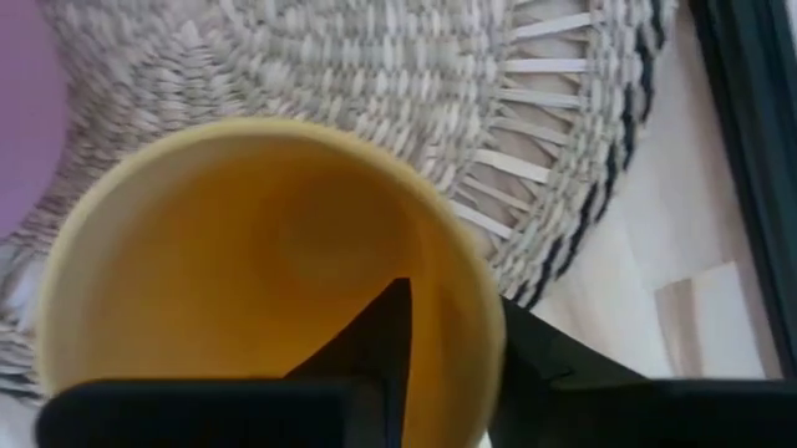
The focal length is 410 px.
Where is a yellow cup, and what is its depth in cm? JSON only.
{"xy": [237, 240], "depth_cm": 12.4}
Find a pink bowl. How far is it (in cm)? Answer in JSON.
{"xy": [31, 75], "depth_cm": 15.7}
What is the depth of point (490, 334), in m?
0.072
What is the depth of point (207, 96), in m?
0.164
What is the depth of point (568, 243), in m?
0.175
